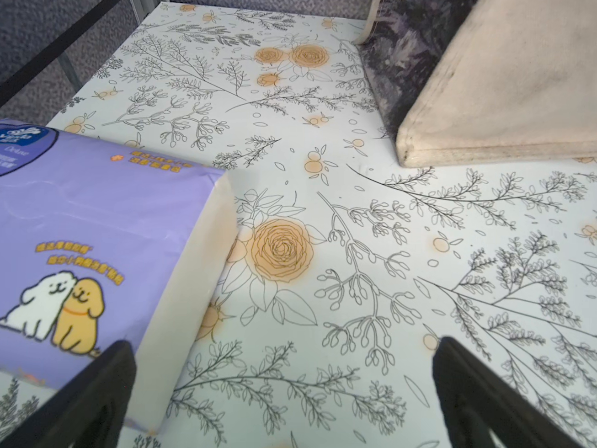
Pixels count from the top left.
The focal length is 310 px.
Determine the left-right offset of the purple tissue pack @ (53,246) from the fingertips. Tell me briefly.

Roughly 8.6 cm left for the purple tissue pack.

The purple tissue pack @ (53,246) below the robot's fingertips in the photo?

No.

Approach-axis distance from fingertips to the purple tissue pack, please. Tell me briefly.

Roughly 3.1 cm.

